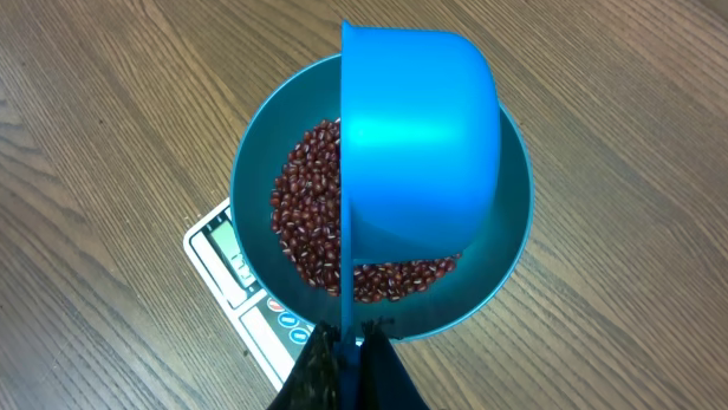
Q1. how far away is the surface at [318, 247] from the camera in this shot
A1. Looks like 250 mm.

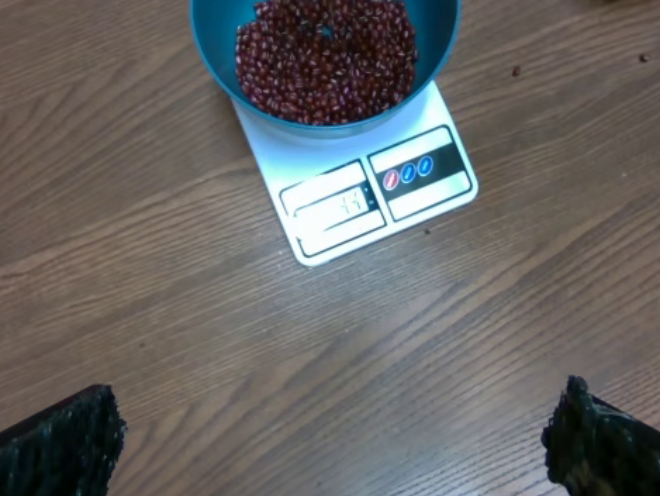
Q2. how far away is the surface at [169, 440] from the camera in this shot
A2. Looks like 351 mm.

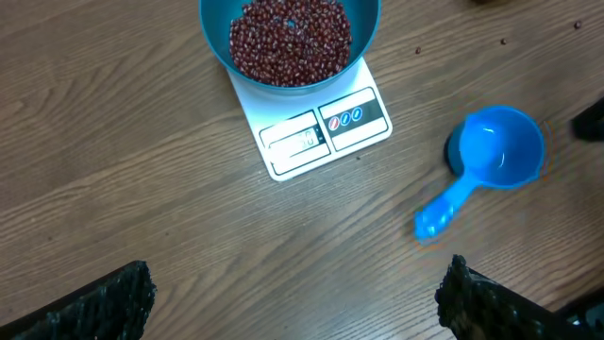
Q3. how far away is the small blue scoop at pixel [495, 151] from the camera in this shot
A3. Looks like 362 mm.

